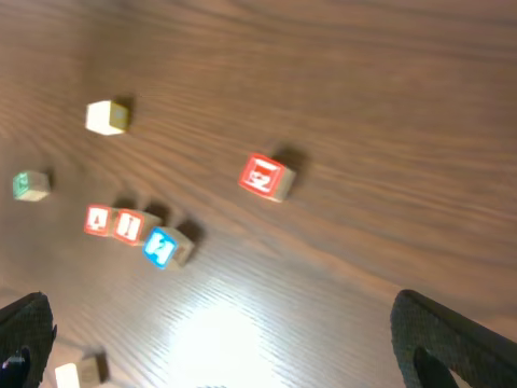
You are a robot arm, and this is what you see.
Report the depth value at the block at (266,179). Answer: 285 mm.
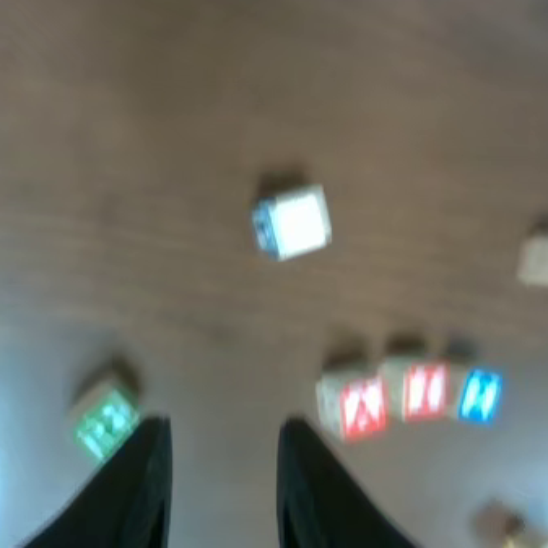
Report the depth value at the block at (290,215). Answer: 294 mm.
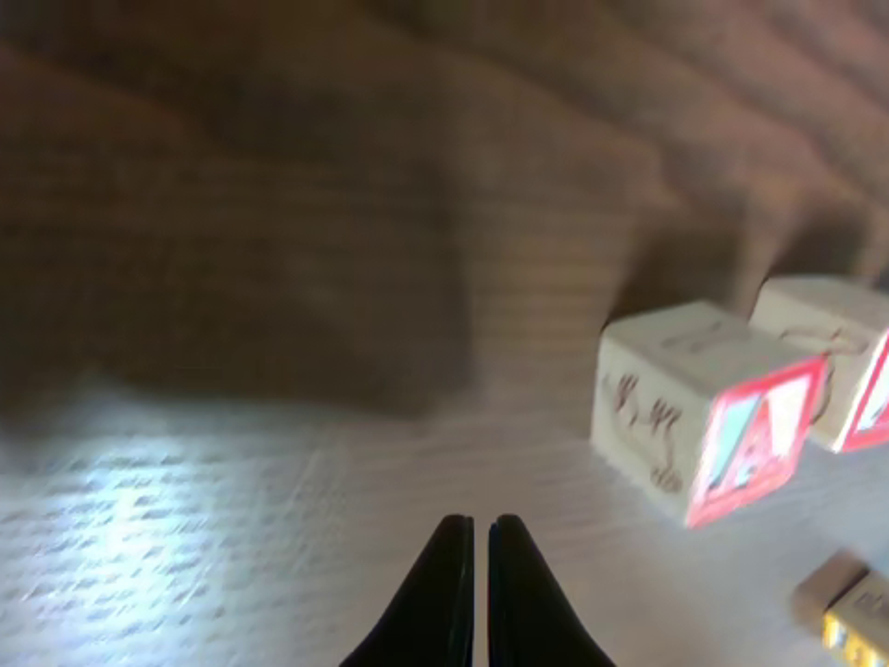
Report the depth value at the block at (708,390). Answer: 102 mm.
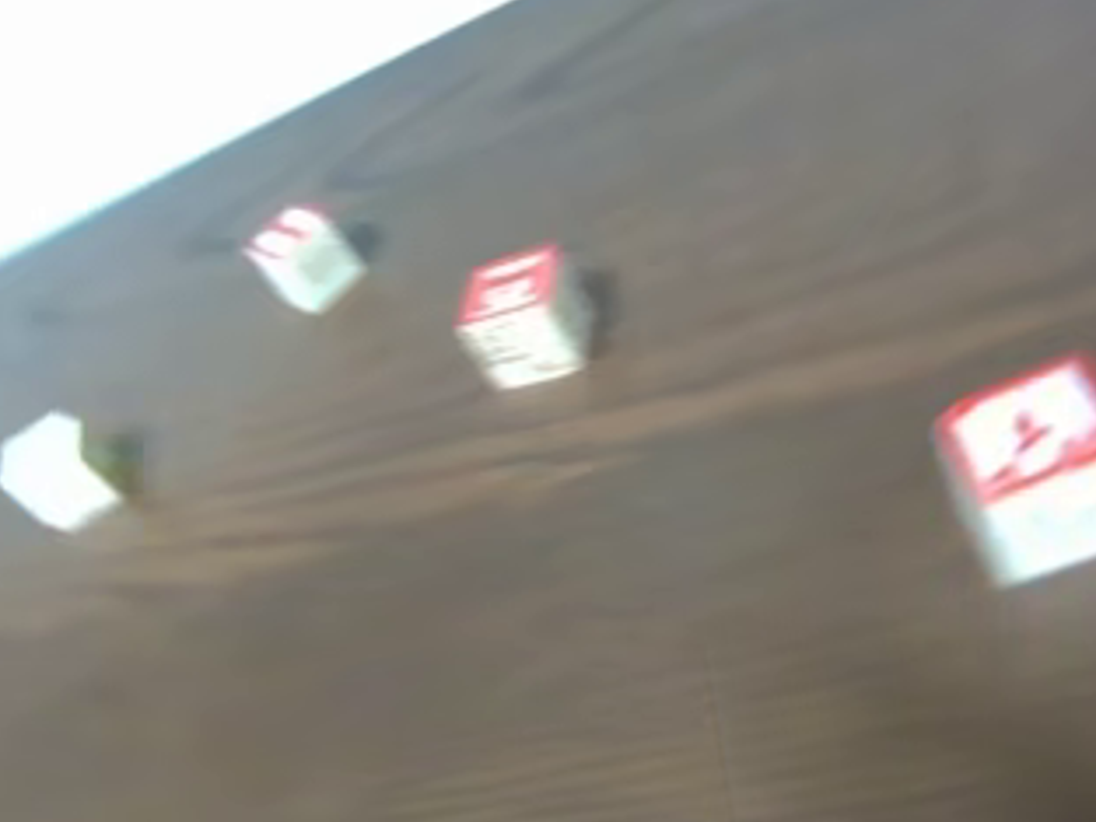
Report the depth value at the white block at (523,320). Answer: 357 mm.
